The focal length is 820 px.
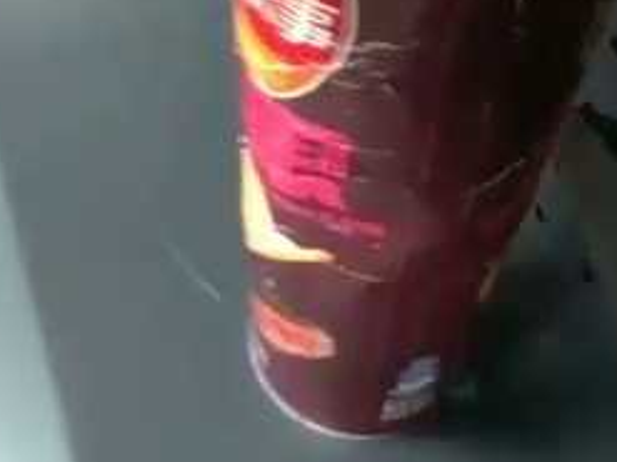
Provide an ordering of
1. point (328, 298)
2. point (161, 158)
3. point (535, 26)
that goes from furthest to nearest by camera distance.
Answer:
point (161, 158) > point (328, 298) > point (535, 26)

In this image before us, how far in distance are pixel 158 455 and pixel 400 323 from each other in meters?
0.105

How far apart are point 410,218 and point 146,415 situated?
142 millimetres

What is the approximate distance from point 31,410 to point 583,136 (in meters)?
0.212

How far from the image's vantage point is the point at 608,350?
0.960ft

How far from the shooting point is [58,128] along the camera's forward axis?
339 millimetres

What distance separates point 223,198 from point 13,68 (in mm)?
125

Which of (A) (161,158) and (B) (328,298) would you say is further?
(A) (161,158)

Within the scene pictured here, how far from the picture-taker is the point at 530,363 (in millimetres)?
290

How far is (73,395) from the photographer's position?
0.898 ft

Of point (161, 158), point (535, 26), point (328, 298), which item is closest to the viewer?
point (535, 26)

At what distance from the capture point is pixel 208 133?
0.339 m

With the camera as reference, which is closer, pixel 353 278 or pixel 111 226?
pixel 353 278

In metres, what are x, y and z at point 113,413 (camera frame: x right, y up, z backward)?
(-0.064, -0.060, -0.271)

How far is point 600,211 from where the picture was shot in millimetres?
117

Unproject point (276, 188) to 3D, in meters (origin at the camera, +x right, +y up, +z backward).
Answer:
(-0.007, 0.009, -0.177)

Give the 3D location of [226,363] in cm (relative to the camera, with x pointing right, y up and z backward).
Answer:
(-2.8, -4.5, -28.3)

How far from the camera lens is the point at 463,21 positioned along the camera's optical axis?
12.6 centimetres

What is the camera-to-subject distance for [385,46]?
0.432 feet

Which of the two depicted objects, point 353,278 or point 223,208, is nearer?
point 353,278

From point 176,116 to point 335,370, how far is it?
0.156 m

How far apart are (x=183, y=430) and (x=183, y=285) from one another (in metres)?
0.053

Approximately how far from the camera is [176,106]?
34.8cm
